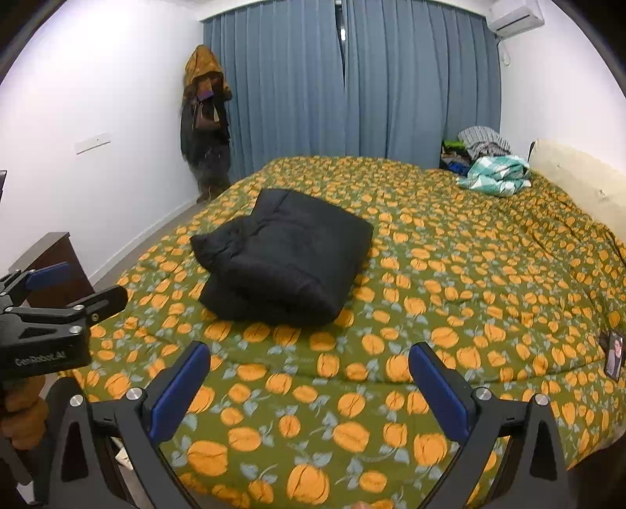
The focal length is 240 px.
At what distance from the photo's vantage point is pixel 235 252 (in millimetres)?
382

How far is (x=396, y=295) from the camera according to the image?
46.7cm

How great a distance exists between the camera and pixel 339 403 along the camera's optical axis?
287mm

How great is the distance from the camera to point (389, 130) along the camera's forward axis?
201.4cm

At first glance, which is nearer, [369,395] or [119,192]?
[369,395]

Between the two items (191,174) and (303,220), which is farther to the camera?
(191,174)

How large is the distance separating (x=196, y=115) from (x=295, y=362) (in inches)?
94.71

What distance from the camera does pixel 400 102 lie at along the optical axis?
178.5 centimetres

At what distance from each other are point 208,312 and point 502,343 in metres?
0.58

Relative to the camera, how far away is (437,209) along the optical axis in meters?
0.86

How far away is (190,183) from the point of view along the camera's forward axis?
93.56 inches

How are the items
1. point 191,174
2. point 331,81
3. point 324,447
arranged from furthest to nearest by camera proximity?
point 191,174
point 331,81
point 324,447

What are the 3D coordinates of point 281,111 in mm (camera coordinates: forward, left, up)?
(2128, 276, 1666)

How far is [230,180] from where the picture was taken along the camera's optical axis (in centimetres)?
265.4

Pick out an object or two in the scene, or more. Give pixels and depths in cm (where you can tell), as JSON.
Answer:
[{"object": "cover", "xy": [430, 297], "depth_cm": 45.8}, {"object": "small photo card", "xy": [614, 354]}, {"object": "teal checked cloth", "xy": [495, 176], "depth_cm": 108.4}]

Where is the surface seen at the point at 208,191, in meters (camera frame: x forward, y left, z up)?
(2.500, 1.133, 0.901)

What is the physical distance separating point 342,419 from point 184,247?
612 millimetres

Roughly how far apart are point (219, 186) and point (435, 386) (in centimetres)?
285.4
